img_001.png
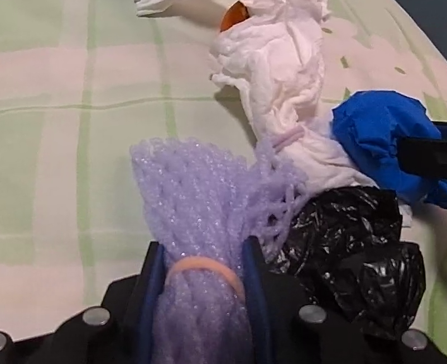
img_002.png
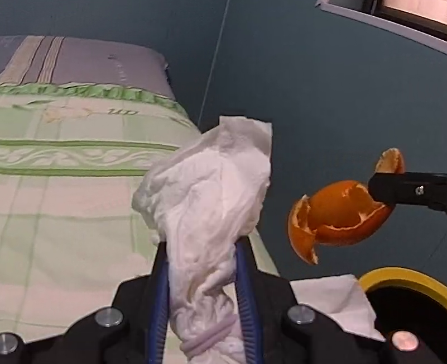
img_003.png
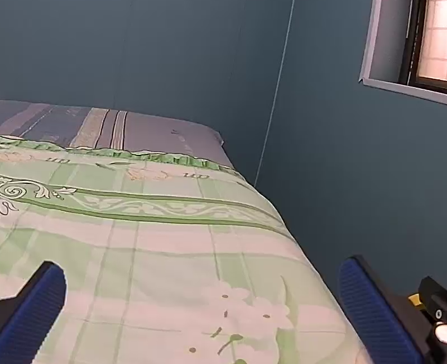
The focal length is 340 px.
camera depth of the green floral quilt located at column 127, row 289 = 43.6 centimetres.
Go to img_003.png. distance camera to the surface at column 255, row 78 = 180.9 centimetres.
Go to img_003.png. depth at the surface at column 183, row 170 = 86.9 centimetres.
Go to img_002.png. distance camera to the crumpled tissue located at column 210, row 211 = 11.2 centimetres.
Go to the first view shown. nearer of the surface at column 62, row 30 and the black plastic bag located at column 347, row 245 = The black plastic bag located at column 347, row 245.
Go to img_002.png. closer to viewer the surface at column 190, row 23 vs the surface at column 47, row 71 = The surface at column 47, row 71.
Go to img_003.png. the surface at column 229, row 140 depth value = 191.1 centimetres.
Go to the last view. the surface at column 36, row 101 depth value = 163.6 centimetres.
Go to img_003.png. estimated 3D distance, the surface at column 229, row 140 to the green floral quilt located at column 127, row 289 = 153.1 centimetres.
